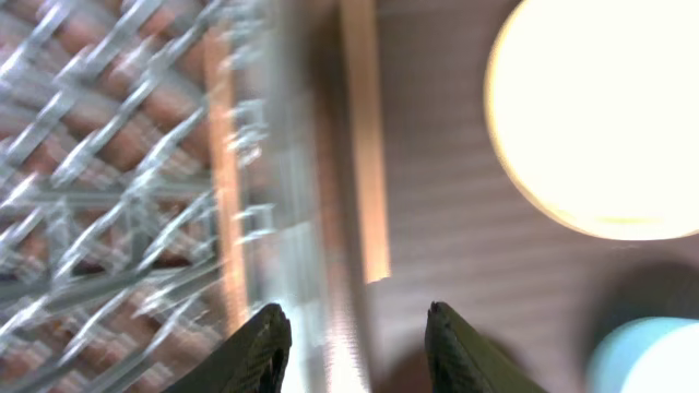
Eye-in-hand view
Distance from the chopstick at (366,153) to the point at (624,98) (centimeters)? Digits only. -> 18.6
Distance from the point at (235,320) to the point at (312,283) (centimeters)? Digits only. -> 5.6
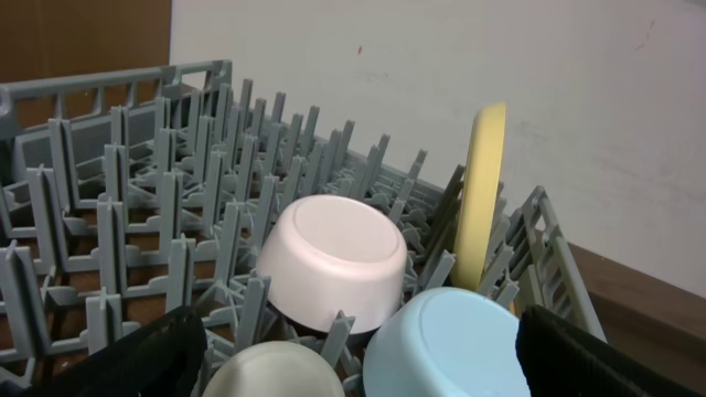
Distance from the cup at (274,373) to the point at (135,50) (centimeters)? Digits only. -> 64.9
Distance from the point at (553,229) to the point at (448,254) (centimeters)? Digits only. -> 16.0
